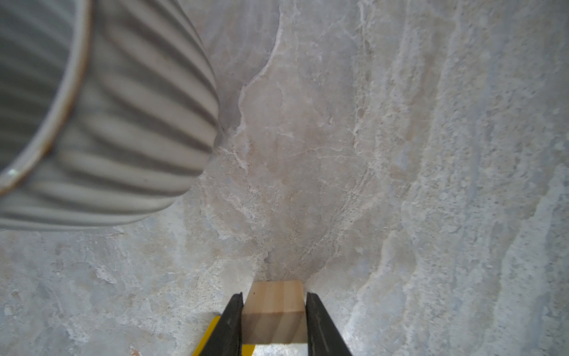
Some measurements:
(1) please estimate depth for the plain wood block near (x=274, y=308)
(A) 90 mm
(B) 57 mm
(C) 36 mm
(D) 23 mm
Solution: (A) 90 mm
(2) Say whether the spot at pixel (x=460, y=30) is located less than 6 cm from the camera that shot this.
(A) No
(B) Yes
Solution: (A) No
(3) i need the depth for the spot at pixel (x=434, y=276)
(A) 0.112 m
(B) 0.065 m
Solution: (A) 0.112 m
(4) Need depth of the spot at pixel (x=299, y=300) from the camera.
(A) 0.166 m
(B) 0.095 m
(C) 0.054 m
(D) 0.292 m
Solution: (B) 0.095 m
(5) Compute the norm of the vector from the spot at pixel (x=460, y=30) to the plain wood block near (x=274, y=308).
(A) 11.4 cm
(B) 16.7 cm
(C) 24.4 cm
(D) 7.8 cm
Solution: (B) 16.7 cm
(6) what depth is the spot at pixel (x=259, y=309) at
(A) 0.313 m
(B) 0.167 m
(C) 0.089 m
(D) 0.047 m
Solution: (C) 0.089 m
